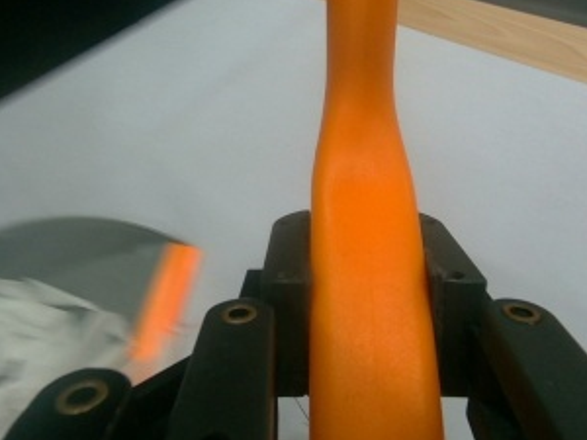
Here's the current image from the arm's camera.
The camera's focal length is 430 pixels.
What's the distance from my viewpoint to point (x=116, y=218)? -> 10.7 inches
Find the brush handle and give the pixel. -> (x=368, y=282)
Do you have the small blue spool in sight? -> No
